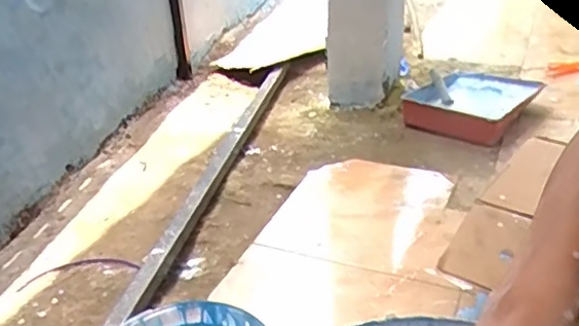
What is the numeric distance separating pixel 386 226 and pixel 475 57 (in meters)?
1.25

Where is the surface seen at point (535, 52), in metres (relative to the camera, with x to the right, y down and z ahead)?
(0.824, -0.368, 2.026)

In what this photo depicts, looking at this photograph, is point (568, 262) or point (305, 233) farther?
point (305, 233)

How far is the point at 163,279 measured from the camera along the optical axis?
1.12 meters

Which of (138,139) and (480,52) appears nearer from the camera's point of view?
(138,139)

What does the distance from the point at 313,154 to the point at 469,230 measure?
620mm

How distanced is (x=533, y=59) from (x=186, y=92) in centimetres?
114.3

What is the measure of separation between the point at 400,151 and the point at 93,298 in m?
0.81

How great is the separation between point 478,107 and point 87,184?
105.6 centimetres

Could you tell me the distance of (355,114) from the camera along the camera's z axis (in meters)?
1.69

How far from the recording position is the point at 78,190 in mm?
1401

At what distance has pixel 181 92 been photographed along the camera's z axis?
1.96 meters

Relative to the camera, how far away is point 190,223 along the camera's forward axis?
1.18 m

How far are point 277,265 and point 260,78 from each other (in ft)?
2.99

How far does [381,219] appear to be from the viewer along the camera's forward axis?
125.4 cm

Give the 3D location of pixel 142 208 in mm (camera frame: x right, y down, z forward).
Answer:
(-320, 98, 1310)

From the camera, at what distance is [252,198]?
1328mm

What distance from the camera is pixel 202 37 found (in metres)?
2.18

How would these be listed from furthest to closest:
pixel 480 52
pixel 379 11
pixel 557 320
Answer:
pixel 480 52
pixel 379 11
pixel 557 320

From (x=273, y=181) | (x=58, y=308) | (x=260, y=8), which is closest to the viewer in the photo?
(x=58, y=308)

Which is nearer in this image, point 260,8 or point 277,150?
point 277,150

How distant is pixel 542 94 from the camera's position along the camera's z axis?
163.2cm

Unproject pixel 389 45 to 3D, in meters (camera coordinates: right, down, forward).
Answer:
(0.267, -0.313, 1.615)
